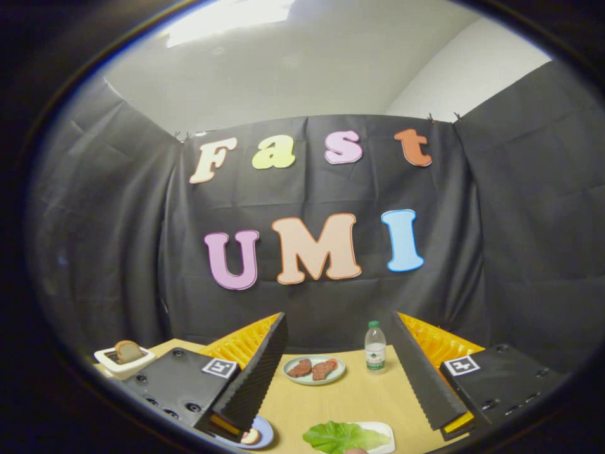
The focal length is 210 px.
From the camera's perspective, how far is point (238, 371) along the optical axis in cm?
6.7

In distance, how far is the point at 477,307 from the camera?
0.66 m

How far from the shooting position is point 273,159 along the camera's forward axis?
1.04 meters

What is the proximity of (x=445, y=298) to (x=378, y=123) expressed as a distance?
111.0 cm

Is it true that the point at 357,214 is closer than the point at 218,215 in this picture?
Yes

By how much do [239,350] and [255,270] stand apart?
0.86 m

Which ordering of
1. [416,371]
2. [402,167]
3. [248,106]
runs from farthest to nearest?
[248,106] > [402,167] > [416,371]

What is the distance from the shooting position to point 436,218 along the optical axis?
813 mm

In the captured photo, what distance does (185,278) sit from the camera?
3.190ft

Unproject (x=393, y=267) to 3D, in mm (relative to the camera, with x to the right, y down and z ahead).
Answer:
(380, 197, 806)

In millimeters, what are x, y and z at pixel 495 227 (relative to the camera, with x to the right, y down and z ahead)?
(877, -11, 653)

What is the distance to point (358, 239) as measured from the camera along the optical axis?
0.86 metres

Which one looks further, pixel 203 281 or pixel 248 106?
pixel 248 106

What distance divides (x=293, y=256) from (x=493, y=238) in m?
0.95

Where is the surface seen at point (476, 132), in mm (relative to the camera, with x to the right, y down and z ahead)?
(887, -617, 700)

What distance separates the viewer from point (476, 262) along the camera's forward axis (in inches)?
28.10

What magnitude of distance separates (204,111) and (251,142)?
1.37 m

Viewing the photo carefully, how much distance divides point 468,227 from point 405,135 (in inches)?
26.22

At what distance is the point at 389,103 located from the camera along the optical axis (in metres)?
1.75

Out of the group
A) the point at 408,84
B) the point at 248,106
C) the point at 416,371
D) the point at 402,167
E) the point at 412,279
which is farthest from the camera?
the point at 248,106

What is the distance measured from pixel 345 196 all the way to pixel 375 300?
21.46 inches

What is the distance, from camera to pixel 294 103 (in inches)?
72.11
